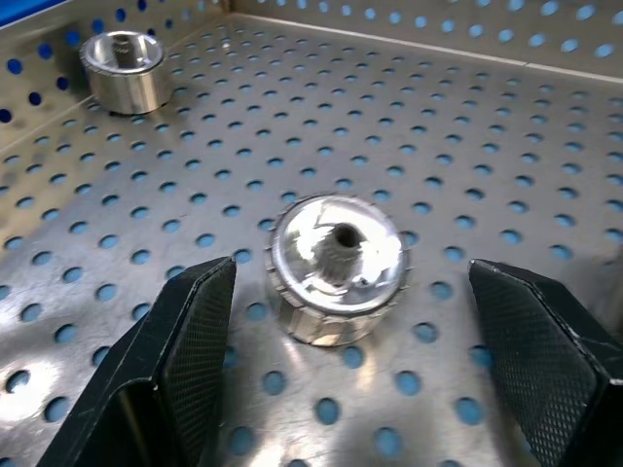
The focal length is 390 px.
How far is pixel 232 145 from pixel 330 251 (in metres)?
0.092

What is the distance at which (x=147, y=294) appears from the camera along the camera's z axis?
0.116 meters

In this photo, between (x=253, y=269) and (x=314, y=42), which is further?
(x=314, y=42)

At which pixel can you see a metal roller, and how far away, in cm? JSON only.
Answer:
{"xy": [337, 265], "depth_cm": 9.1}

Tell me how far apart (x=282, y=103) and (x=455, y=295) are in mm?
122

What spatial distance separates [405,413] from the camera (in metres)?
0.093

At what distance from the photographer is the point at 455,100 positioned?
0.597 feet

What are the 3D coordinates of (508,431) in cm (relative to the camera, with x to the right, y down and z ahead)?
(4.8, 4.7, 8.9)

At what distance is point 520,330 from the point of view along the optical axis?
0.079 meters

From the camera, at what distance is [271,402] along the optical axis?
0.312ft

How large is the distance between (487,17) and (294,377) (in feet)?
0.663

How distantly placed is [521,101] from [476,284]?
0.123m

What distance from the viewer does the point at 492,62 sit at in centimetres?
20.4

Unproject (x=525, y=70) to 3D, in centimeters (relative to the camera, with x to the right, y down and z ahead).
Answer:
(11.5, -8.6, 19.8)

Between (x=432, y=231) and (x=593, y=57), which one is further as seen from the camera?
(x=593, y=57)

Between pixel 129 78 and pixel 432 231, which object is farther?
pixel 129 78

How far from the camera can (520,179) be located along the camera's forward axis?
145 mm

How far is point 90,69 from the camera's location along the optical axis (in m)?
0.161
